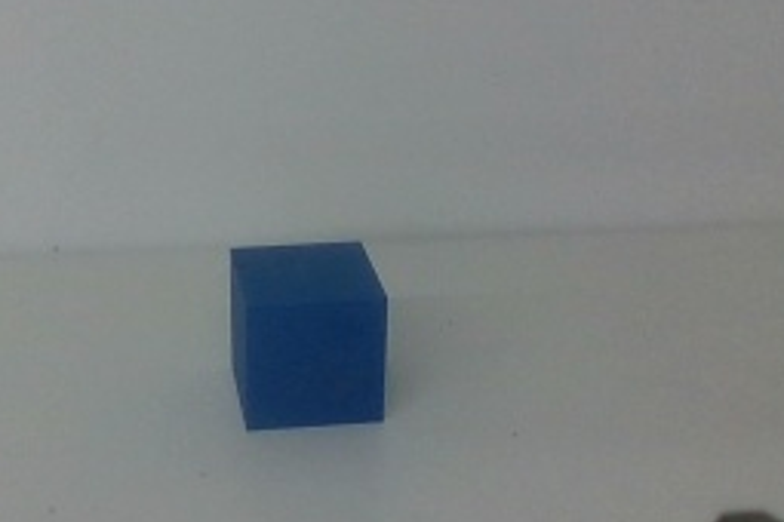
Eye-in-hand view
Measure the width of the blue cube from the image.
My estimate is 0.055 m.
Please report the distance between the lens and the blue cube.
Looks like 0.487 m.
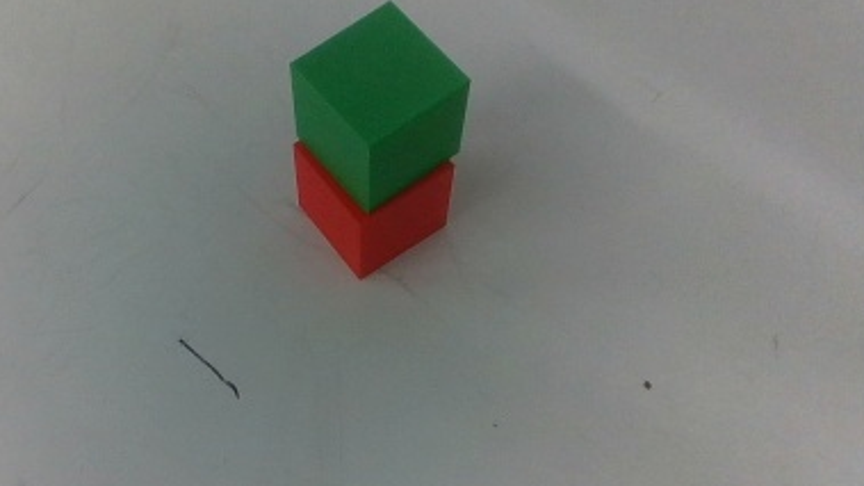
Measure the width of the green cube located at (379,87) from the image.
My estimate is 0.067 m.
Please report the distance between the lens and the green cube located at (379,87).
Looks like 0.384 m.
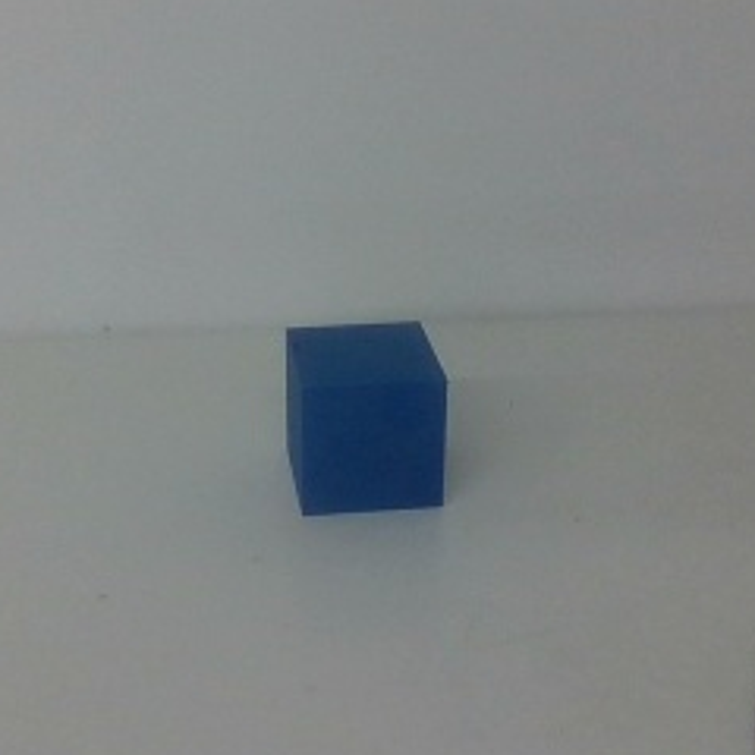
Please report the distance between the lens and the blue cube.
Looks like 0.486 m.
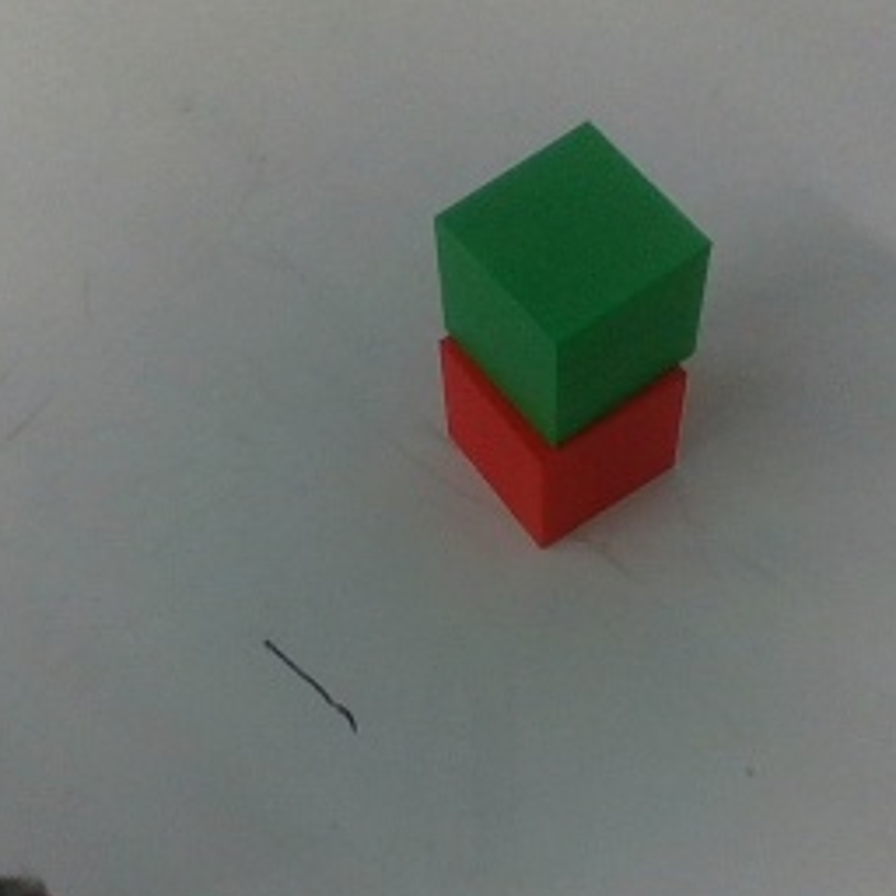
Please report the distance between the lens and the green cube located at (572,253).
Looks like 0.384 m.
